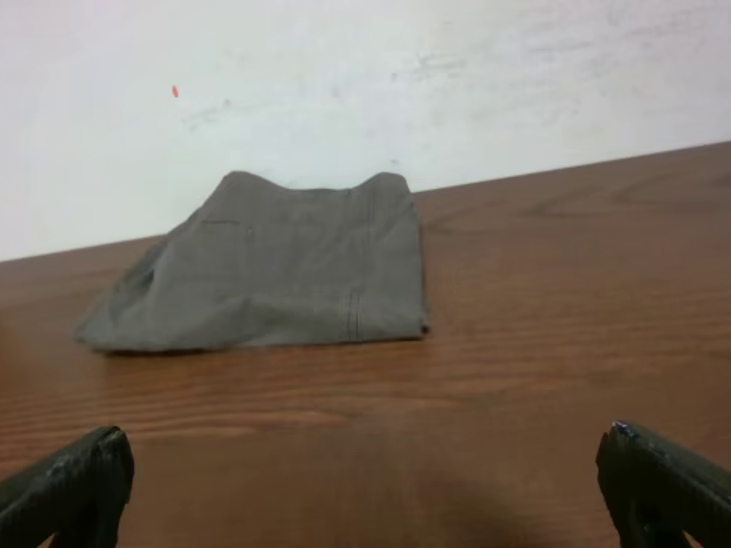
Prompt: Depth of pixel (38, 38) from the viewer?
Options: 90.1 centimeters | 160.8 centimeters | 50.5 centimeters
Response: 50.5 centimeters

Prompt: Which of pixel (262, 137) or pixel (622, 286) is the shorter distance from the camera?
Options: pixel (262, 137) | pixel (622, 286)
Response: pixel (622, 286)

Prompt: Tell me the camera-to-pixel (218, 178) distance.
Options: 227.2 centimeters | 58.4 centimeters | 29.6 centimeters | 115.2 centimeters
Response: 58.4 centimeters

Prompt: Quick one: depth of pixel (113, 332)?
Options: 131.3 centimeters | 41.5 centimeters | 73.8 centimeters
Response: 41.5 centimeters

